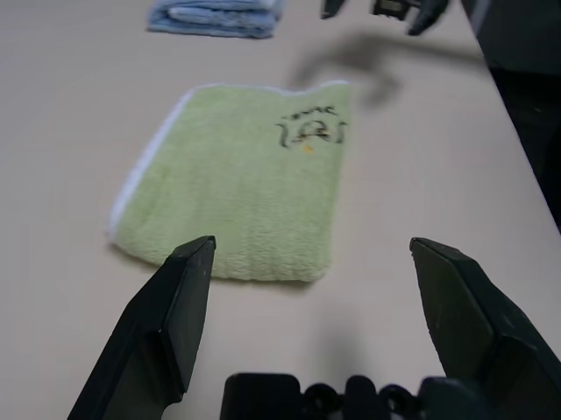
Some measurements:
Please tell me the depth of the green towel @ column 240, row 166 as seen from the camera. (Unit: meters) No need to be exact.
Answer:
0.25 m.
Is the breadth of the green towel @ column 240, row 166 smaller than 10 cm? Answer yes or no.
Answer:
No.
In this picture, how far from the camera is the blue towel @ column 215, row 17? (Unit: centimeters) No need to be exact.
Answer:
45 cm.
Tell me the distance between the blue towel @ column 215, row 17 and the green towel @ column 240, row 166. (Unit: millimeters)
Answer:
308 mm.
